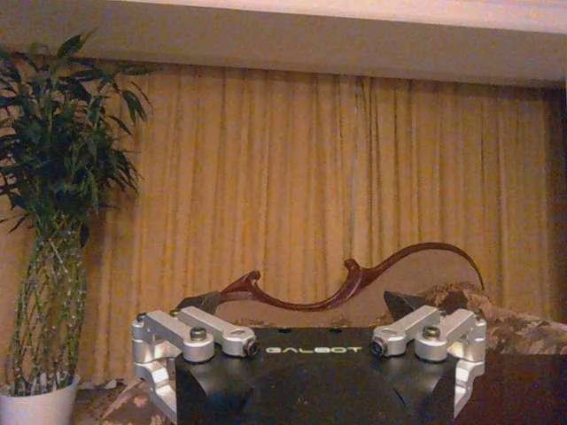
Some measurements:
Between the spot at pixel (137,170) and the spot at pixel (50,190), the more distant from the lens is the spot at pixel (137,170).
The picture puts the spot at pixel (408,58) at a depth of 2.3 metres.
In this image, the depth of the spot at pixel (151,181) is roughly 2.5 metres.
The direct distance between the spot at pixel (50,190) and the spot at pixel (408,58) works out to 2.2 metres.
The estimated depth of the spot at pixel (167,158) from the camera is 2.5 metres.
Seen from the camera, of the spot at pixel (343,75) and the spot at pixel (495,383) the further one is the spot at pixel (343,75).
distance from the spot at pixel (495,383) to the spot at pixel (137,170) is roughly 2.4 metres
